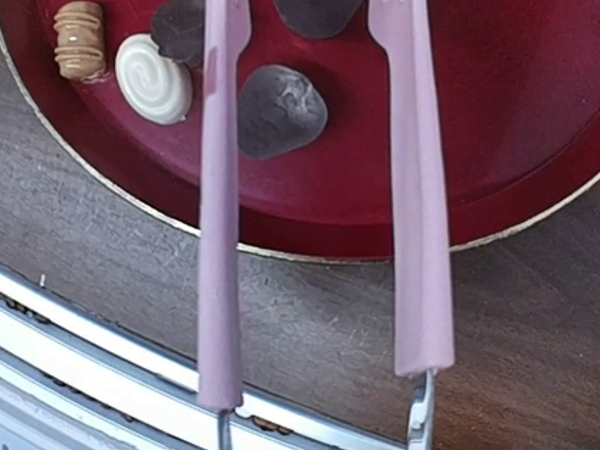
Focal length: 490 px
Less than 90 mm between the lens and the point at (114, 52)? no
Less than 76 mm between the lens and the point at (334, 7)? no
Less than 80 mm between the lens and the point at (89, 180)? no
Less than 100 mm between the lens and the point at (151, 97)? no
